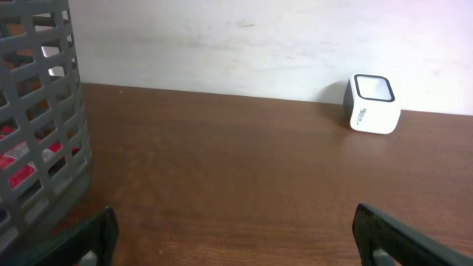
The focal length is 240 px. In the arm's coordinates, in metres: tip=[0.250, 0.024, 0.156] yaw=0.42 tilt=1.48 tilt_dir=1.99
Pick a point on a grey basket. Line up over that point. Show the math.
Grey basket: at (45, 191)
Spot straight below the gripper: below the image
Gap right in the image ≈ -0.175 m
Gap up in the image ≈ 0.099 m
Image right, in the arm's axes = (cos(yaw), sin(yaw)) = (cos(0.42), sin(0.42)) = (0.913, 0.408)
Image up, in the arm's axes = (-sin(yaw), cos(yaw)) = (-0.408, 0.913)
Move = gap right × image right + gap up × image up = -0.175 × (0.913, 0.408) + 0.099 × (-0.408, 0.913) = (-0.200, 0.019) m
New position = tip + move = (0.250, 0.024) + (-0.200, 0.019) = (0.050, 0.043) m
Length of the move = √((-0.200)² + 0.019²) = 0.201 m
Lined up before the move (within 0.02 m)? 0.201 ≥ 0.02, so no
